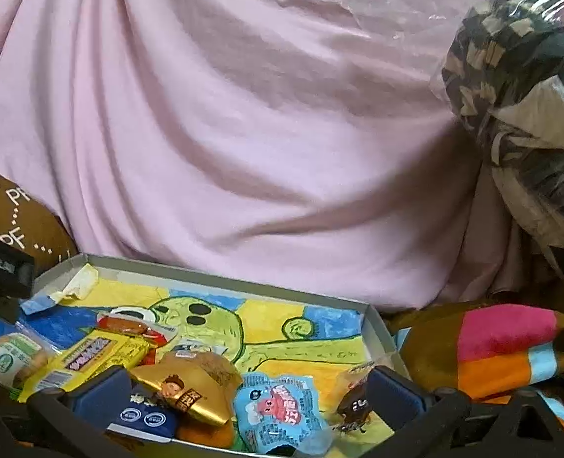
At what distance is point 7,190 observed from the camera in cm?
33.6

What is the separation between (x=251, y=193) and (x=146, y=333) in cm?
22.1

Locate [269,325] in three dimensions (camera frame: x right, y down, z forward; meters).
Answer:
(-0.012, 0.099, 0.374)

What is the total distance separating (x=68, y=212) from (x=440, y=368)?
442 millimetres

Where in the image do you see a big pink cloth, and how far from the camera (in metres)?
[221, 108], 0.469 metres

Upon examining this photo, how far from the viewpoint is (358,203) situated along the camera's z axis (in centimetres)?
45.8

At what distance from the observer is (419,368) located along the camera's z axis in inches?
11.06

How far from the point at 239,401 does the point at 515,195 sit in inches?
14.55

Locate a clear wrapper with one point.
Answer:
(353, 404)

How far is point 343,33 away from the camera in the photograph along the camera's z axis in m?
0.505

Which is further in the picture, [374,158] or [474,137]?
[374,158]

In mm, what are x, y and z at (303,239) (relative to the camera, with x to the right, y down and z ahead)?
(26, 13, 453)

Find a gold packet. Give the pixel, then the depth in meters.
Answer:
(191, 387), 0.179 meters

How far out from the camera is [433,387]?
0.256m

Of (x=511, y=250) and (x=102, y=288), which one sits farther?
(x=511, y=250)

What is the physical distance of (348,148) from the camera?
0.477 meters

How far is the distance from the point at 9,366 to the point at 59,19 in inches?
19.93

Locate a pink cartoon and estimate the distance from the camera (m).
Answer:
(279, 412), 0.222 m

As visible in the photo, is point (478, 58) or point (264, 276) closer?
point (478, 58)

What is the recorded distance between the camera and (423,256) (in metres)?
0.461

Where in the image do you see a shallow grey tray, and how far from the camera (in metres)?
(377, 327), 0.361 metres

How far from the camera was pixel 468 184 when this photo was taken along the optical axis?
507 mm
